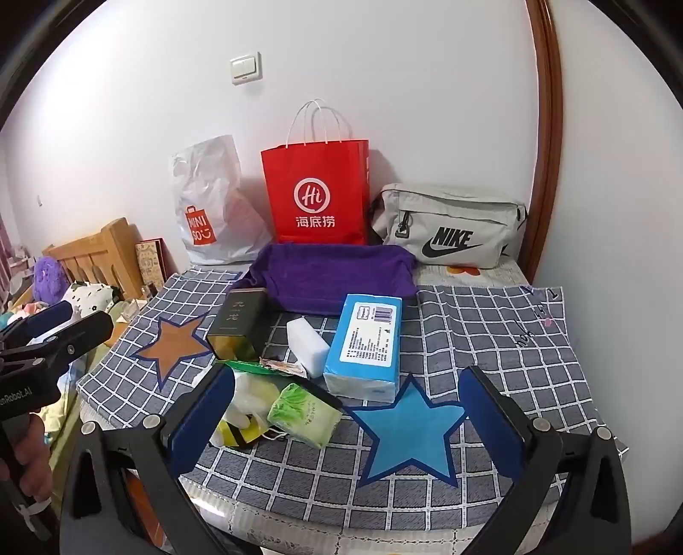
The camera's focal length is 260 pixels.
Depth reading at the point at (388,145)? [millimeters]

around 587 mm

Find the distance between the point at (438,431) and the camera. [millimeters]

around 278 mm

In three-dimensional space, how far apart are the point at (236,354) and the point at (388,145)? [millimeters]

around 581 mm

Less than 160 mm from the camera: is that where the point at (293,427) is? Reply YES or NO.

NO

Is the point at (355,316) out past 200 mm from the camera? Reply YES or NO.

YES

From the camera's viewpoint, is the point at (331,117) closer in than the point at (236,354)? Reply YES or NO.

NO

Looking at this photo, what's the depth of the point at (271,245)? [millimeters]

around 639 mm

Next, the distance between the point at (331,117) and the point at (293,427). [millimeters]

around 659 mm

